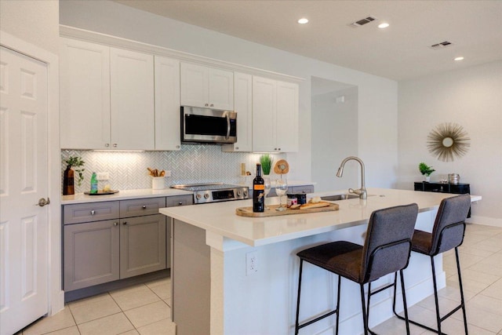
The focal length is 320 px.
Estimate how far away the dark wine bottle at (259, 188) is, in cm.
197.8
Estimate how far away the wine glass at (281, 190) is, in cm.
224.4
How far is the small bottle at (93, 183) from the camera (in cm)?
329.8
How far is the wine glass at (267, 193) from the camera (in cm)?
216.6
